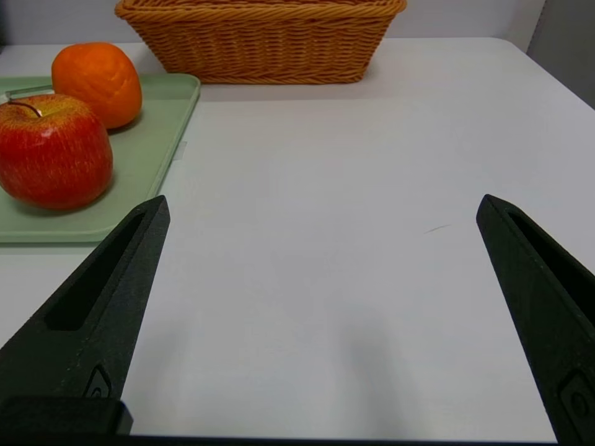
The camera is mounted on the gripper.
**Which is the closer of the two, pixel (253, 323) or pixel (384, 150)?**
Pixel (253, 323)

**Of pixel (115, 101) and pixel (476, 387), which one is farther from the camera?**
Pixel (115, 101)

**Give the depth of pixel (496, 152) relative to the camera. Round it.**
35 cm

